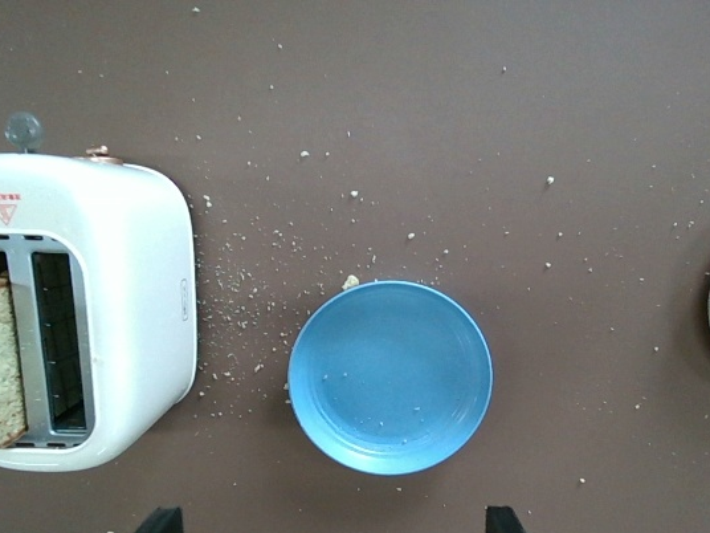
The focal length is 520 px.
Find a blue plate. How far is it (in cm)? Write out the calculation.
Pixel: (392, 377)
Endpoints: (289, 377), (492, 377)
Size in pixels = 492 − 289 = 203 px
Real size ≈ 19.6 cm
Depth = focal length × real size ÷ size in pixels = 520 × 19.6 ÷ 203 = 50.2 cm
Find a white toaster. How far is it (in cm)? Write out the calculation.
Pixel: (92, 237)
Endpoints: (62, 158), (75, 468)
Size in pixels = √((75 − 62)² + (468 − 158)²) = 310 px
Real size ≈ 21.3 cm
Depth = focal length × real size ÷ size in pixels = 520 × 21.3 ÷ 310 = 35.7 cm
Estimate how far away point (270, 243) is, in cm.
49.1
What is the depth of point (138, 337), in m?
0.370
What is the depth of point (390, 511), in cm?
55.7
